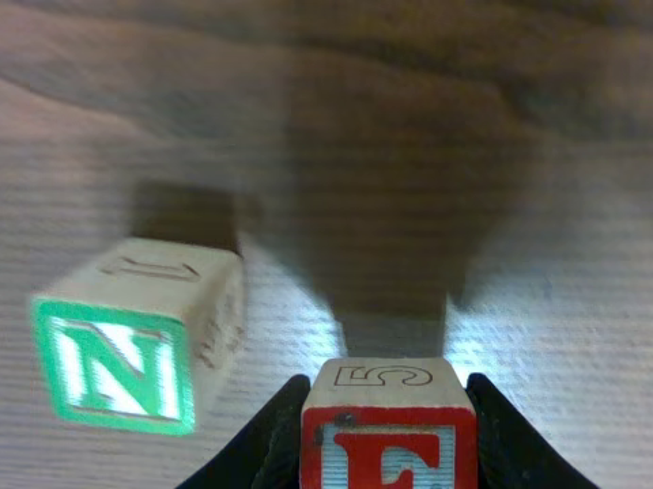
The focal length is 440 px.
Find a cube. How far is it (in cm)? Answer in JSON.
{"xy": [138, 318], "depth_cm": 8.1}
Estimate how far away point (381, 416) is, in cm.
7.1
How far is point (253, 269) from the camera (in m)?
0.109
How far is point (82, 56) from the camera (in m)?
0.092
